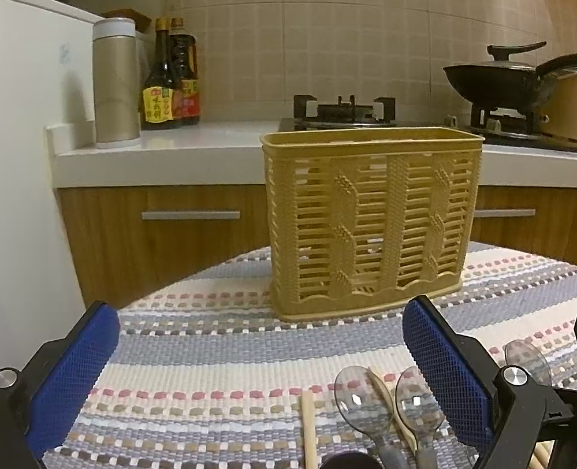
Q: What's the distance to point (123, 90) from the camera position? Tell me briefly.
A: Depth: 44.8 cm.
Q: What's the distance to point (435, 363) from the camera position? Tell me briefly.
A: Depth: 8.8 cm.
Q: What's the distance to point (403, 415) from the camera position? Tell me briefly.
A: Depth: 19.0 cm.
Q: What's the distance to point (518, 239) from the camera position? Tell me briefly.
A: Depth: 50.6 cm.
Q: What's the distance to point (528, 369) from the camera position? Tell me briefly.
A: Depth: 20.5 cm.
Q: What's the distance to point (75, 278) from the camera position? Tell me briefly.
A: Depth: 51.5 cm.
